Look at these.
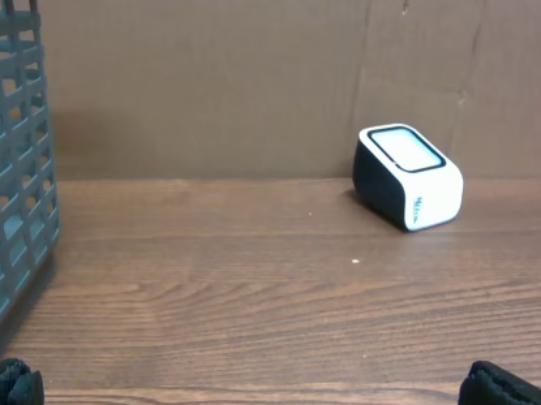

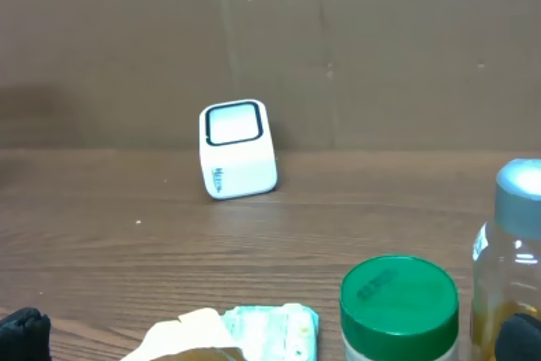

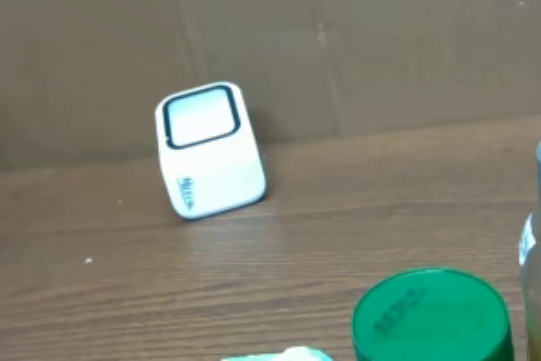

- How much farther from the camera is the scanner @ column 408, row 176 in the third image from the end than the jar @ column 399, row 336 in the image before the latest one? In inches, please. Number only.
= 9.8
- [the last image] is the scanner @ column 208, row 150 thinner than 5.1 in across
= Yes
